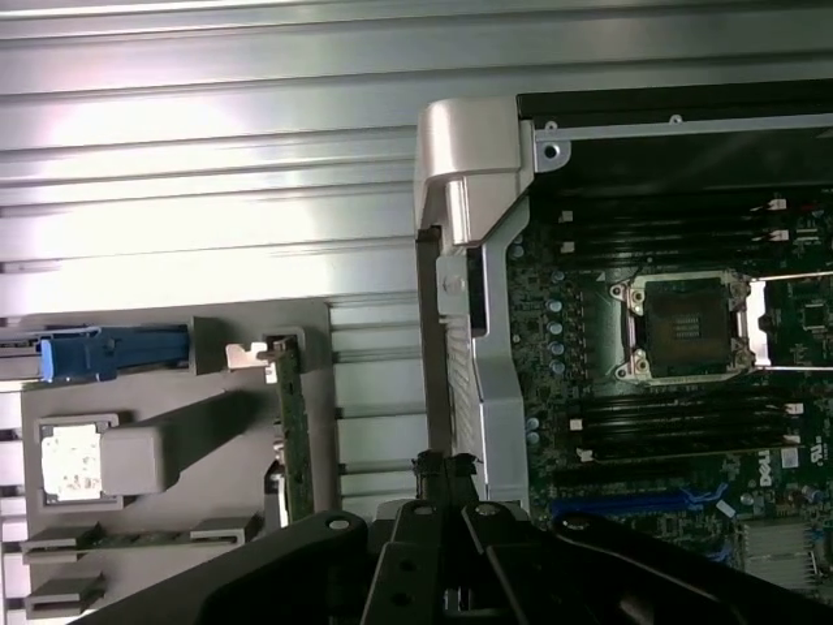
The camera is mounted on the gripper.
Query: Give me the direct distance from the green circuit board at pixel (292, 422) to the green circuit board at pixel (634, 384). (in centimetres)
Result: 22.6 cm.
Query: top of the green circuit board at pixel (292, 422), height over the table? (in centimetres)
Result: 8.3 cm.
